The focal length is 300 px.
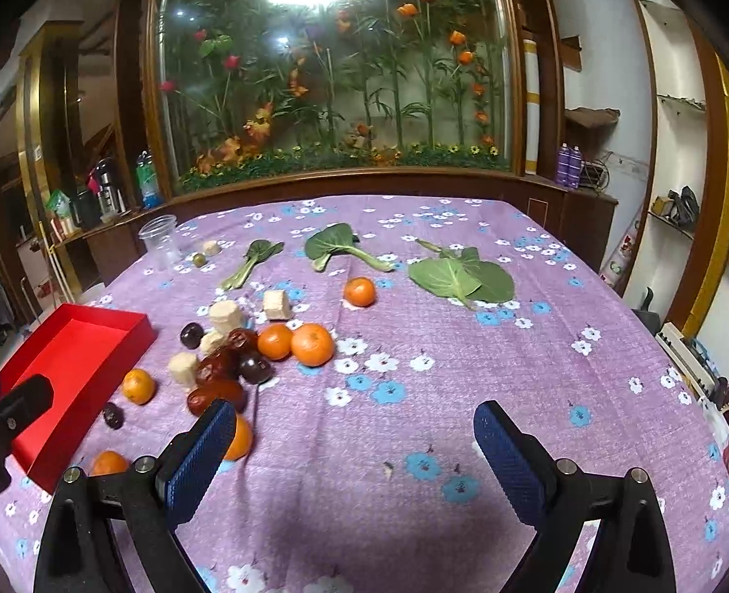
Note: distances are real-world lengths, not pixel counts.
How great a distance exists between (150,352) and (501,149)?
1.578m

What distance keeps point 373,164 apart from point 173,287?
1.146 m

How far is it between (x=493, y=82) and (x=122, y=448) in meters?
1.741

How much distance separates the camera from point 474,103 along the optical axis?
118.3cm

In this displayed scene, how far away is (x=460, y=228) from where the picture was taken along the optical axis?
536 mm

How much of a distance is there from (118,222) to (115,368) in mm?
1480

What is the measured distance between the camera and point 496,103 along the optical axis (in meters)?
1.163

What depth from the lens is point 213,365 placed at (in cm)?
21.6

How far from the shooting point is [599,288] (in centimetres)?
33.2

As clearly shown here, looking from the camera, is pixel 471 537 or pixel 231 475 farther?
pixel 231 475

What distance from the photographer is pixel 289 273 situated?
1.318 feet

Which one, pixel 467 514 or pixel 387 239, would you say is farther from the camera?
pixel 387 239

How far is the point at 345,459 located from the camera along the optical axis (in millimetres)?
176

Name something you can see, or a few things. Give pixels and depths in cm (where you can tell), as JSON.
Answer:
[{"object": "lone orange", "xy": [359, 292], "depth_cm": 31.2}, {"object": "purple flowered cloth", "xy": [456, 370], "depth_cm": 24.1}, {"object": "tray", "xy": [72, 350]}]

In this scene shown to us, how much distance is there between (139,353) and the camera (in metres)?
0.262

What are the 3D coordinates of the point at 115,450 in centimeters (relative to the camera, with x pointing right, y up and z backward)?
(-21.2, -12.6, -16.0)

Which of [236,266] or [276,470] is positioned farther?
[236,266]

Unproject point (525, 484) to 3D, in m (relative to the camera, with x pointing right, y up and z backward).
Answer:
(0.046, -0.051, -0.062)
